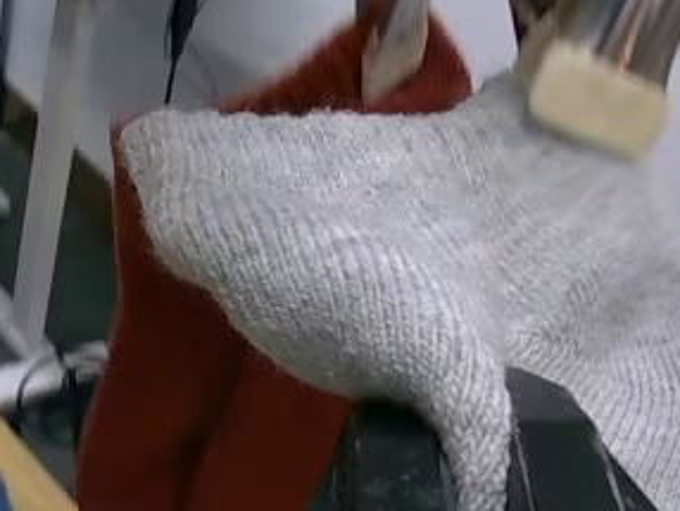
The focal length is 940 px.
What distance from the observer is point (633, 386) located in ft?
0.354

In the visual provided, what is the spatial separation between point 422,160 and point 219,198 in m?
0.033

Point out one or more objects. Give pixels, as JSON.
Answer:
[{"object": "hanging red sock", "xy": [217, 419]}]

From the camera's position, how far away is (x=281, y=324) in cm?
8.5

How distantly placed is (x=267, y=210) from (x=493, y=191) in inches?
1.58

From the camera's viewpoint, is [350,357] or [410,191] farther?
[410,191]

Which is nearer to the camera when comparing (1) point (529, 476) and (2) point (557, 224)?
(1) point (529, 476)

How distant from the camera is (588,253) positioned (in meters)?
0.122

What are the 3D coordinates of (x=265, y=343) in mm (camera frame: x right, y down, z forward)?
(-7, 8, 88)

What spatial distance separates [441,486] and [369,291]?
0.064 feet

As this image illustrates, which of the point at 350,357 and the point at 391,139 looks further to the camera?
the point at 391,139

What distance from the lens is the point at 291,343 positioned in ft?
0.279

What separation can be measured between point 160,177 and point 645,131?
0.237 feet

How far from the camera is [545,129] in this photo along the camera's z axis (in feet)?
0.431

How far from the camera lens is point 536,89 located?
132 mm

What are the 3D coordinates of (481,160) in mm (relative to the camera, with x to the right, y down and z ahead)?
(19, -13, 124)

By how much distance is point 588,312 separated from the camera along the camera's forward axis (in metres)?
0.116

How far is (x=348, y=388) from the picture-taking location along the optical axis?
0.272 feet
